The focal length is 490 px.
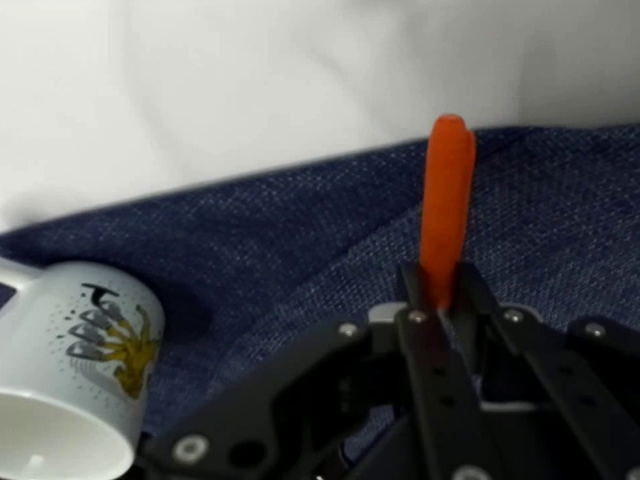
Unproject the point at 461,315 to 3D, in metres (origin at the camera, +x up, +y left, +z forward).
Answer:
(-0.024, -0.044, 0.150)

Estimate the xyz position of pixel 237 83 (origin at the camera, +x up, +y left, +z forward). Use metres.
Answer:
(0.064, 0.034, 0.204)

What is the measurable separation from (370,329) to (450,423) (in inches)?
1.71

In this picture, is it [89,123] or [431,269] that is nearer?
[431,269]

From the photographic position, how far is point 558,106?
20.3cm

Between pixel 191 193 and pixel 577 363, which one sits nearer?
pixel 577 363

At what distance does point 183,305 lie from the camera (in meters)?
0.272

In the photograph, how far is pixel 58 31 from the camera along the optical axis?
19.4 cm

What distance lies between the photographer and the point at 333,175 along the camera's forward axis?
0.727ft

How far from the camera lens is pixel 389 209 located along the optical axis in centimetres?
23.5

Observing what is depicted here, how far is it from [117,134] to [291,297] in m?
0.116

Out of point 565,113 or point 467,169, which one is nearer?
point 467,169

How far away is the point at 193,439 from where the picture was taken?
0.087m

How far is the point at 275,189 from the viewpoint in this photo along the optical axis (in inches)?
8.89

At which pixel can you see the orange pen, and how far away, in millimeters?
(446, 199), 149 millimeters

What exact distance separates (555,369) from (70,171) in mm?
223

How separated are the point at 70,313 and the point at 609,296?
11.15 inches

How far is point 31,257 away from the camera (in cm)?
25.7
